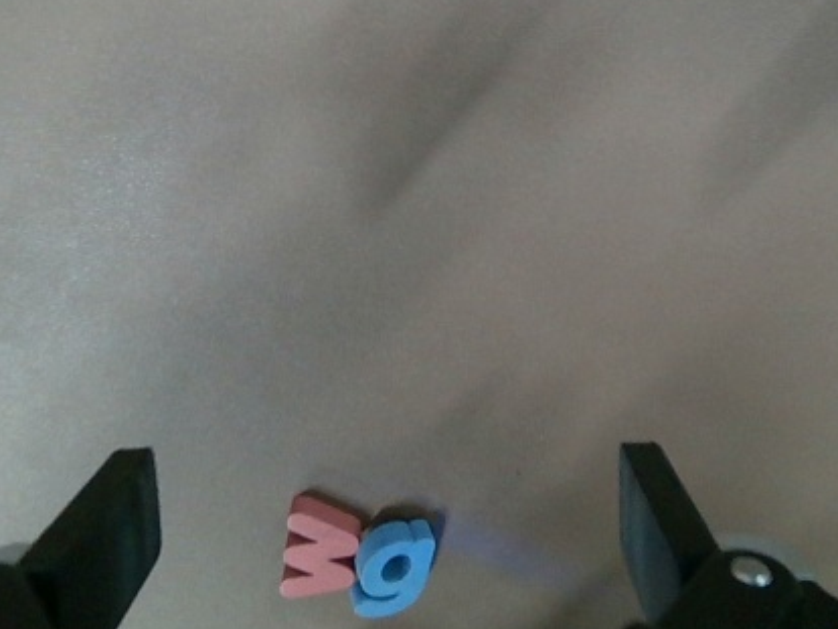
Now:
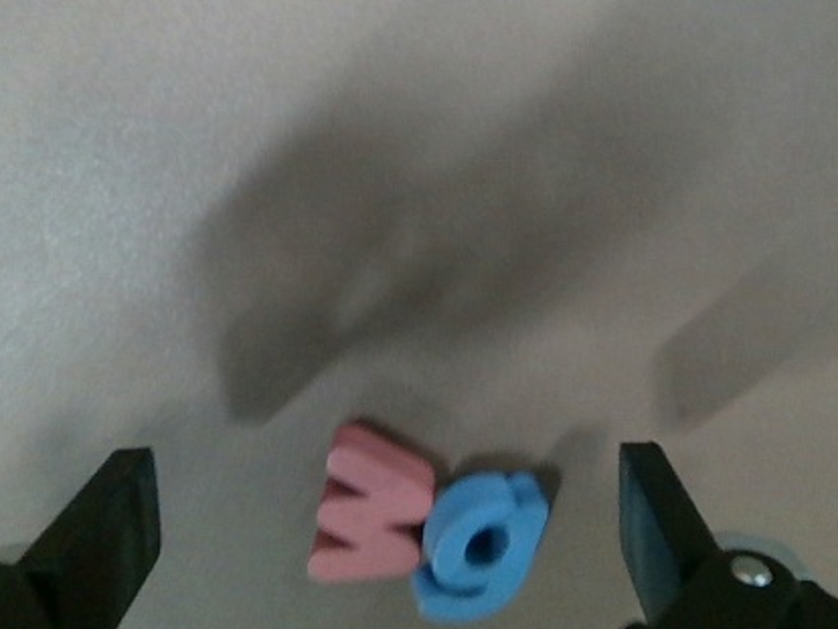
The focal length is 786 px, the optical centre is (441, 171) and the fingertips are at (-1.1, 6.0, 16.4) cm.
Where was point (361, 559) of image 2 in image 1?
[314, 582]
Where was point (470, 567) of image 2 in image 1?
[386, 581]
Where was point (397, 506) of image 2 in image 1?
[336, 547]
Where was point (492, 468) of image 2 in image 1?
[398, 517]
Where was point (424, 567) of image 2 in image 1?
[356, 583]
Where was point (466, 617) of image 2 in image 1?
[386, 613]
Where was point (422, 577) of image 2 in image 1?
[355, 590]
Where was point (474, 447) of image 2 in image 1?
[387, 503]
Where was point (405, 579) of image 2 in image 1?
[345, 592]
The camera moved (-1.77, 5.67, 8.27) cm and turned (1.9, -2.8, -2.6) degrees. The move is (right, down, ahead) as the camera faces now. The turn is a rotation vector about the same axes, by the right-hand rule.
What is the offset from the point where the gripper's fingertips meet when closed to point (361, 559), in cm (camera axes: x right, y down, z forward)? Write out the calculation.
In image 1: (314, 582)
Lens distortion: small
With the camera's turn undone = (314, 582) rotated by (-1.9, 2.8, 2.6) degrees = (332, 607)
Disparity in y = 607 - 559 = 48 px
Pixels from centre = 607 - 171 = 436 px
Depth = (focal length * move down - pixels from centre * move ahead) / disparity = (786 * 5.67 - 436 * 8.27) / 48 = (4456.62 - 3605.72) / 48 = 850.9 / 48 = 17.7 cm
Right of the camera = (x - centre x) * depth / focal length = (361 - 441) * 17.7 / 786 = -1.8 cm
Down from the camera = (y - centre y) * depth / focal length = (559 - 171) * 17.7 / 786 = 8.7 cm
Offset = (right, down, depth) - fingertips = (-1.8, 8.7, 17.7) - (-1.1, 6.0, 16.4) = (-0.7, 2.7, 1.3) cm
Between the fingers? no
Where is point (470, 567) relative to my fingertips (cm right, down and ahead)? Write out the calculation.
In image 1: (386, 581)
Lens distortion: small
With the camera's turn undone = (386, 581) rotated by (-1.9, 2.8, 2.6) degrees = (404, 611)
Disparity in x = 404 - 470 = -66 px
Pixels from centre = 404 - 441 = -37 px
Depth = (focal length * move right - pixels from centre * move ahead) / disparity = (786 * (-1.77) - (-37) * 8.27) / (-66) = (-1391.22 - (-305.99)) / (-66) = -1085.23 / (-66) = 16.4 cm
Right of the camera = (x - centre x) * depth / focal length = (470 - 441) * 16.4 / 786 = 0.6 cm
Down from the camera = (y - centre y) * depth / focal length = (567 - 171) * 16.4 / 786 = 8.3 cm
Offset = (right, down, depth) - fingertips = (0.6, 8.3, 16.4) - (-1.1, 6.0, 16.4) = (1.7, 2.3, 0.0) cm
Between the fingers? no
